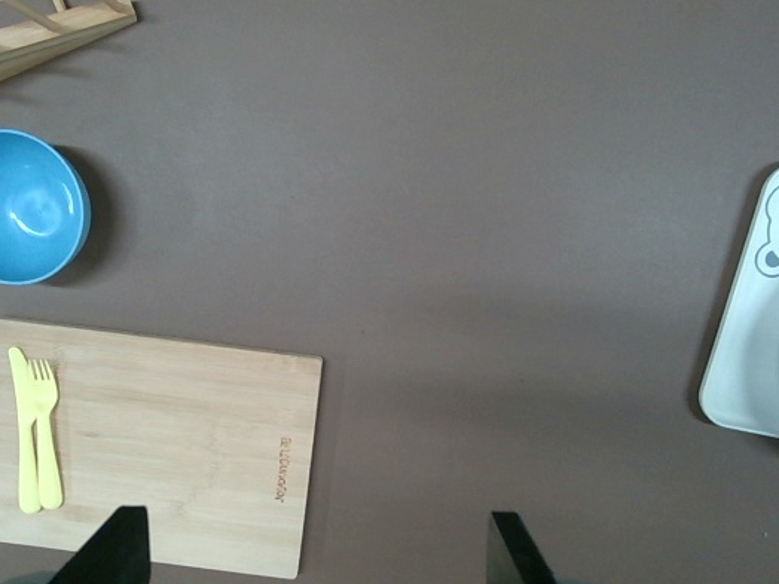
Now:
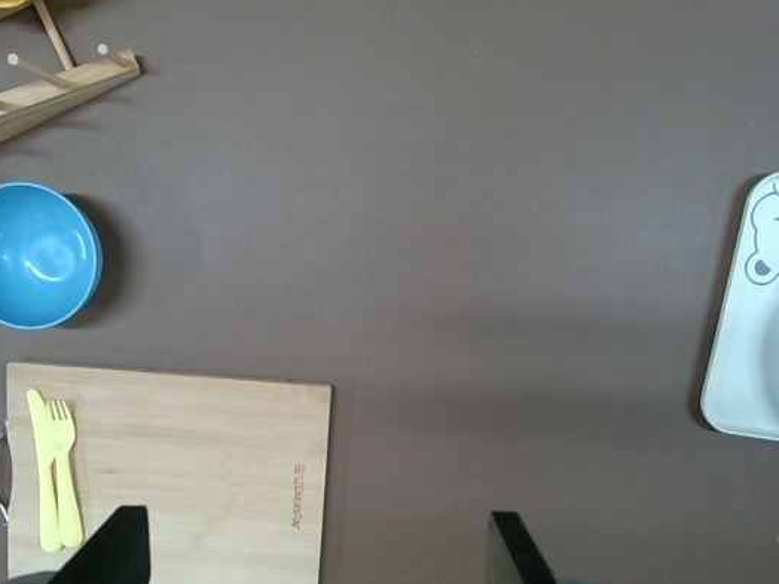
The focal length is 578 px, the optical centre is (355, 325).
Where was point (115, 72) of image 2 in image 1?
[110, 17]
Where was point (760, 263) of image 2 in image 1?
[771, 254]
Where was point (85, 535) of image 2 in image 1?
[65, 500]
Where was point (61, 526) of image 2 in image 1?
[41, 488]
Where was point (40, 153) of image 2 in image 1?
[29, 101]
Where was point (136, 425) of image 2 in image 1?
[120, 389]
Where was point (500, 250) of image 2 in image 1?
[504, 227]
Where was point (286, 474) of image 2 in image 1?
[271, 446]
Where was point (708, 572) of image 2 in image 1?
[693, 565]
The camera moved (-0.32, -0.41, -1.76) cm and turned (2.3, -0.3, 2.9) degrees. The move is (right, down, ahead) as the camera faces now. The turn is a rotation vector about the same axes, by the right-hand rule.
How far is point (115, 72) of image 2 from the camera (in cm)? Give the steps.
Same point in image 1: (110, 17)
Lens distortion: small
With the camera's turn undone = (110, 17) rotated by (-2.3, 0.3, -2.9) degrees = (104, 59)
Parallax in y = 59 - 72 = -13 px
Pixels from centre = 59 - 325 = -266 px
Depth = (focal length * move down - pixels from centre * move ahead) / parallax = (578 * (-0.41) - (-266) * (-1.76)) / (-13) = (-236.98 - 468.16) / (-13) = -705.14 / (-13) = 54.2 cm
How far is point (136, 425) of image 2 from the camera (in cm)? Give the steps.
Same point in image 1: (120, 389)
Lens distortion: small
With the camera's turn undone = (120, 389) rotated by (-2.3, 0.3, -2.9) degrees = (126, 424)
Parallax in x = 126 - 136 = -10 px
Pixels from centre = 126 - 355 = -229 px
Depth = (focal length * move right - pixels from centre * move ahead) / parallax = (578 * (-0.32) - (-229) * (-1.76)) / (-10) = (-184.96 - 403.04) / (-10) = -588 / (-10) = 58.8 cm
